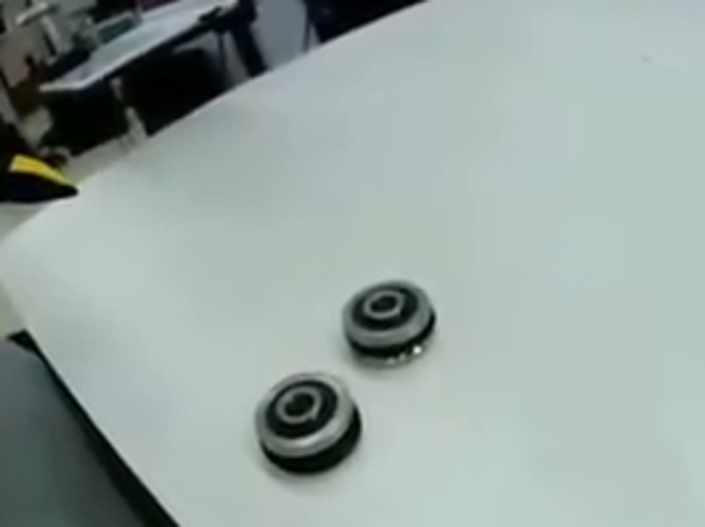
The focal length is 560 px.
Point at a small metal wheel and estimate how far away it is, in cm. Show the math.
Position in the image: (303, 419)
Edge pixels: (261, 447), (354, 401)
Span in the image = √((354 - 261)² + (447 - 401)²) = 104 px
Actual span ≈ 4.2 cm
Distance = focal length × actual span / span in the image = 560 × 4.2 / 104 = 22.6 cm
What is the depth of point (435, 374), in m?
0.242
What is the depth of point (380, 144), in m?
0.435
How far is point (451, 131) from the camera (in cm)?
42.3
